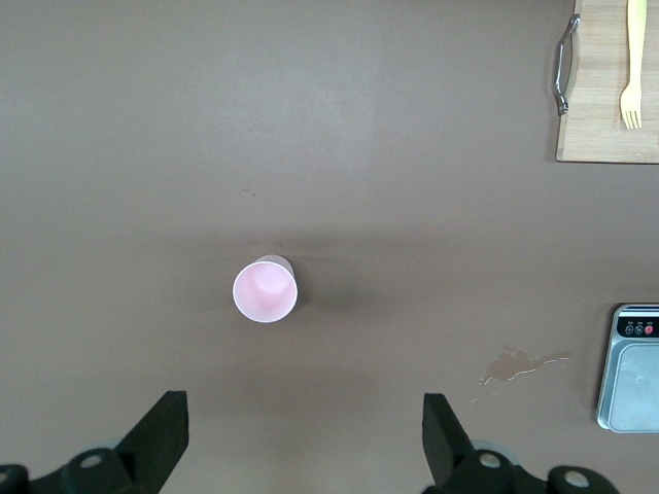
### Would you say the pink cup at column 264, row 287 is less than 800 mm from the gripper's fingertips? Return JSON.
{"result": true}

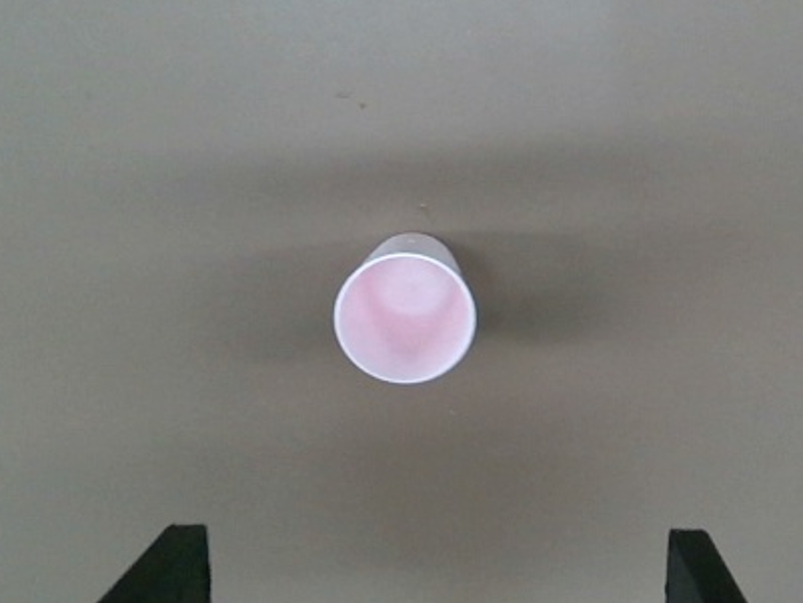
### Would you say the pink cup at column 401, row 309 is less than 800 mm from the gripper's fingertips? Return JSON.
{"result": true}

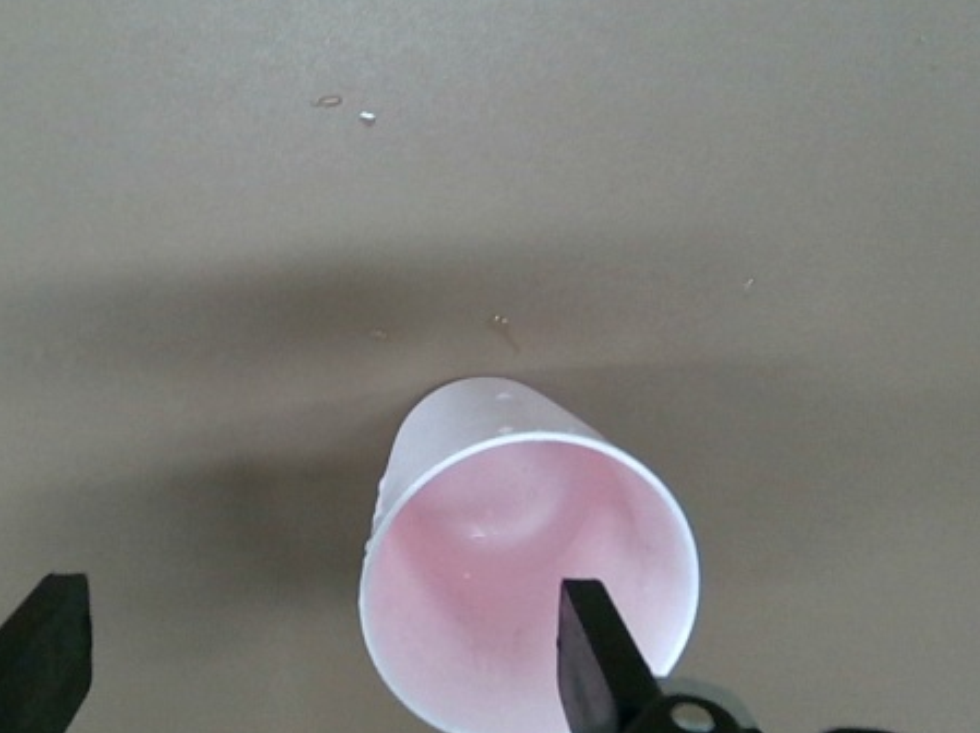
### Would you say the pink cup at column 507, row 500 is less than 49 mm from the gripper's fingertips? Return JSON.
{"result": false}

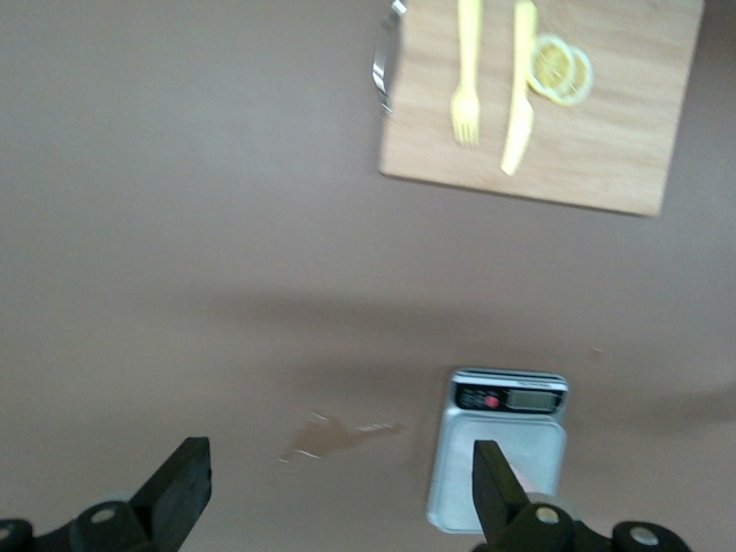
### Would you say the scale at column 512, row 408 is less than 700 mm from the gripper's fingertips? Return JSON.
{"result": true}

